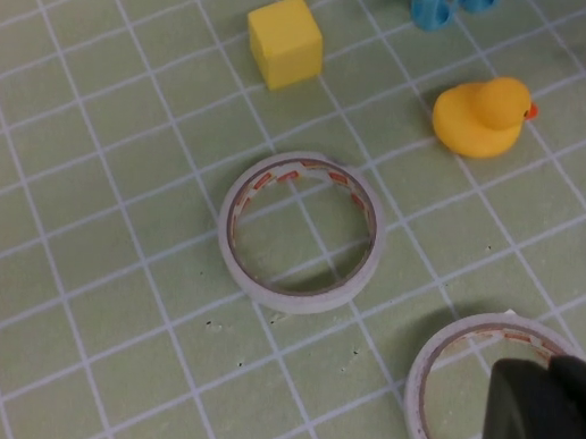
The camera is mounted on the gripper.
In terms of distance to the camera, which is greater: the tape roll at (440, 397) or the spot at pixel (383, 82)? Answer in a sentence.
I'd go with the spot at pixel (383, 82).
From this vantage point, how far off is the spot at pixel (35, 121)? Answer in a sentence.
It's 0.450m away.
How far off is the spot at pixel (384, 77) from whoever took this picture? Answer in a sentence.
The camera is 0.453m from the spot at pixel (384, 77).
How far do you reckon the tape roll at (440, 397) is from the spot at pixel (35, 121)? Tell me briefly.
Roughly 0.303m in a straight line.
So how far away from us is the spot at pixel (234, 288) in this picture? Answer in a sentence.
It's about 0.396m away.
